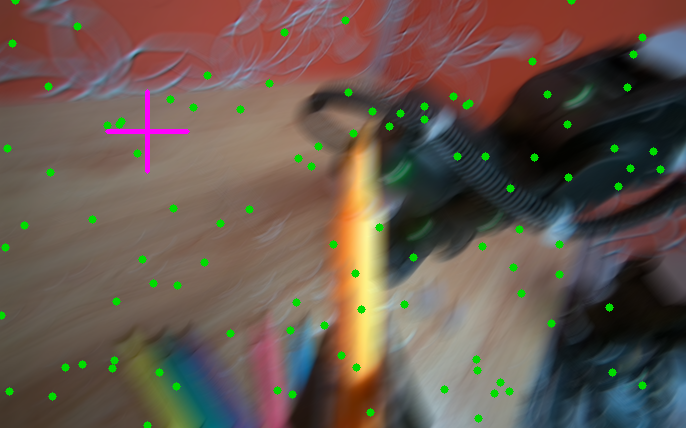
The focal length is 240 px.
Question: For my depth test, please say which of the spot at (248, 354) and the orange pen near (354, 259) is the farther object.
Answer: the spot at (248, 354)

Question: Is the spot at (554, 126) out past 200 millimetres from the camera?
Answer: no

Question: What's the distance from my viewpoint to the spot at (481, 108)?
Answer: 653 millimetres

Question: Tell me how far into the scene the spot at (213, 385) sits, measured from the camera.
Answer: 210 millimetres

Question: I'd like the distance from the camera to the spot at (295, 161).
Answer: 435 millimetres

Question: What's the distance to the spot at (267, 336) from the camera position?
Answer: 248 millimetres

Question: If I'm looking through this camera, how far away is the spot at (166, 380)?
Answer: 206 millimetres

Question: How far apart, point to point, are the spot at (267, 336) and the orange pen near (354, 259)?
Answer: 223 millimetres

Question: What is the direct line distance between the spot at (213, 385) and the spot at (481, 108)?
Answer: 763 millimetres

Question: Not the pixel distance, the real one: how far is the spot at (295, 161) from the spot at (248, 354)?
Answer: 290 millimetres

